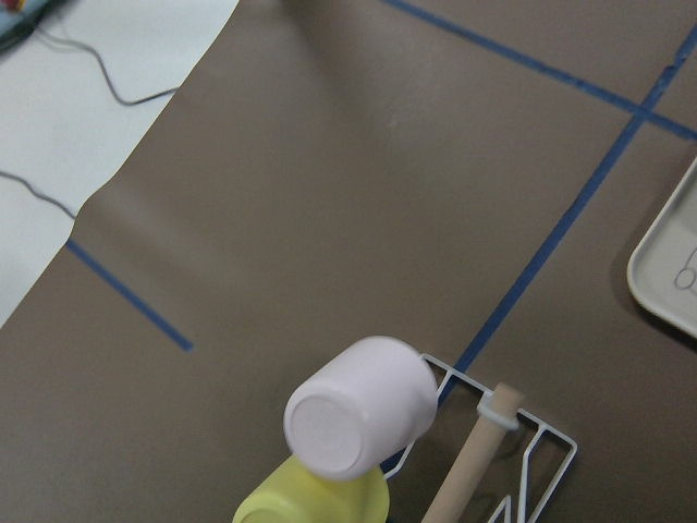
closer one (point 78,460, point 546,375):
point 546,375
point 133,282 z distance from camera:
505 mm
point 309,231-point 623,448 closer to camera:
point 623,448
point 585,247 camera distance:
406 mm
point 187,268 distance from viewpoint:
493 mm
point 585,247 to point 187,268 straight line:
357 mm
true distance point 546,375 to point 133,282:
391 mm
